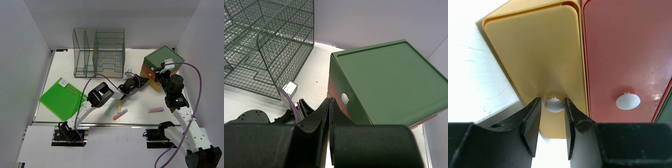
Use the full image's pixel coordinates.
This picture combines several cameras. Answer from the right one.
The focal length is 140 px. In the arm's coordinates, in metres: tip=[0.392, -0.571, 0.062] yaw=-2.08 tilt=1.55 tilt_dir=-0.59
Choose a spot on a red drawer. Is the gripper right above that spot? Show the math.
Red drawer: at (623, 52)
Spot straight below the gripper: (552, 100)
Offset right in the image ≈ -0.052 m (as if seen from straight overhead; perspective puts the point's pixel right of the landing spot)
Offset up in the image ≈ 0.005 m
Image right, in the arm's axes = (cos(yaw), sin(yaw)) = (cos(-2.08), sin(-2.08)) = (-0.487, -0.873)
Image up, in the arm's axes = (-sin(yaw), cos(yaw)) = (0.873, -0.487)
Move = offset right * image right + offset up * image up = -0.052 * (-0.487, -0.873) + 0.005 * (0.873, -0.487) = (0.030, 0.043) m
New position = tip + move = (0.392, -0.571) + (0.030, 0.043) = (0.422, -0.528) m
Length of the move = sqrt(0.030^2 + 0.043^2) = 0.052 m
Lined up (within 0.02 m)? 0.052 >= 0.02, so no
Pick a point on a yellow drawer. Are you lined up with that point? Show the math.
Yellow drawer: at (542, 52)
Spot straight below the gripper: (552, 100)
Offset right in the image ≈ -0.060 m
Offset up in the image ≈ 0.010 m
Image right, in the arm's axes = (cos(yaw), sin(yaw)) = (cos(-2.08), sin(-2.08)) = (-0.487, -0.873)
Image up, in the arm's axes = (-sin(yaw), cos(yaw)) = (0.873, -0.487)
Move = offset right * image right + offset up * image up = -0.060 * (-0.487, -0.873) + 0.010 * (0.873, -0.487) = (0.038, 0.048) m
New position = tip + move = (0.392, -0.571) + (0.038, 0.048) = (0.430, -0.523) m
Length of the move = sqrt(0.038^2 + 0.048^2) = 0.061 m
Lined up (within 0.02 m)? 0.061 >= 0.02, so no
